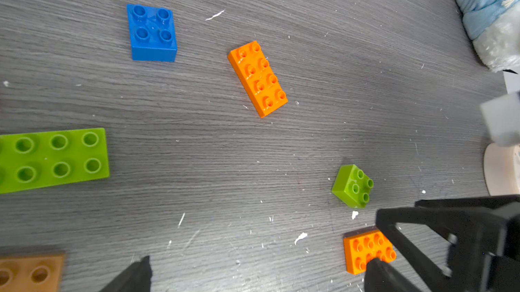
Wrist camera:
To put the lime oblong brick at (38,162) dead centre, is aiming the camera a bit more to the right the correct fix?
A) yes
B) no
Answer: B
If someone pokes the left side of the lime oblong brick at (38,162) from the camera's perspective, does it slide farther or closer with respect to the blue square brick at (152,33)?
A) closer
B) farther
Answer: A
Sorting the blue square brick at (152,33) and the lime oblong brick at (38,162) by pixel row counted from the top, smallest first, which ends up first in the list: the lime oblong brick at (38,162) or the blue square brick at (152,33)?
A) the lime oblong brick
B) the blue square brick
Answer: B
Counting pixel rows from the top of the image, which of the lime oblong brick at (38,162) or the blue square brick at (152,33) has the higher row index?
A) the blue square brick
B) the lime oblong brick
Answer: B
